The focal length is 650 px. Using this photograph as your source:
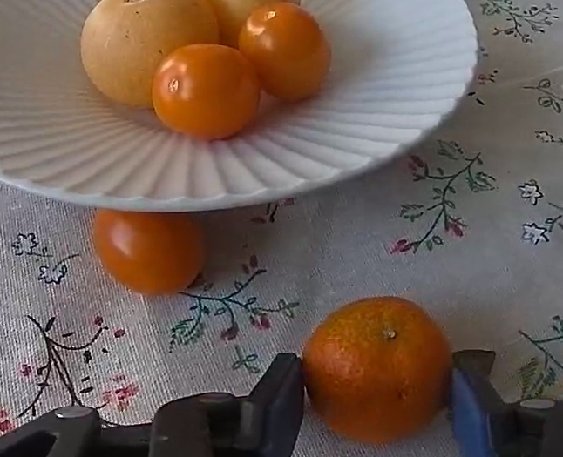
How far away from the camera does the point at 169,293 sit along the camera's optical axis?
18.8 cm

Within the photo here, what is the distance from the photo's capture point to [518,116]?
0.254 metres

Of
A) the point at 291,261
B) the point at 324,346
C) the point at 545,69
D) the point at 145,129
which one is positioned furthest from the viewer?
the point at 545,69

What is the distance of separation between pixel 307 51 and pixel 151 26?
53 millimetres

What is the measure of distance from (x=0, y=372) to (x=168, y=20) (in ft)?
0.406

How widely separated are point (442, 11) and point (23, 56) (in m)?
0.163

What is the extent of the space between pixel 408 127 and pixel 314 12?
10.3 centimetres

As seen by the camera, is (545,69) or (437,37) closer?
(437,37)

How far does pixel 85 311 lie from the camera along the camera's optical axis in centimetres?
18.5

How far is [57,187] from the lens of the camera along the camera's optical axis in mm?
158

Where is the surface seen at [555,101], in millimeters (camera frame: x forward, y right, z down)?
(267, 121, -57)

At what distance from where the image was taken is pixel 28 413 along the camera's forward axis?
0.160 metres

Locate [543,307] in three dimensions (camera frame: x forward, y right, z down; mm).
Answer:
(187, 80, 25)

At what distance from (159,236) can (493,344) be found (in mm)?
101

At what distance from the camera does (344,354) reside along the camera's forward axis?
0.488ft

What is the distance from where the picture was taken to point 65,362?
6.79 inches

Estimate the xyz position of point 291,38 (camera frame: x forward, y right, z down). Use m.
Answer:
(0.211, 0.002, -0.063)

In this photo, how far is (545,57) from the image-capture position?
0.288 metres

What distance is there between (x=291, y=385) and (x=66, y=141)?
11.2 centimetres

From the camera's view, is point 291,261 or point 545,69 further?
point 545,69

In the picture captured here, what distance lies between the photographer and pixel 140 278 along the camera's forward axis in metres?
0.182

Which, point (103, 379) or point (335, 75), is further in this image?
point (335, 75)

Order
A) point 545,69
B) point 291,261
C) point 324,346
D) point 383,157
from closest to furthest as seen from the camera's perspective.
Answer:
point 324,346
point 383,157
point 291,261
point 545,69
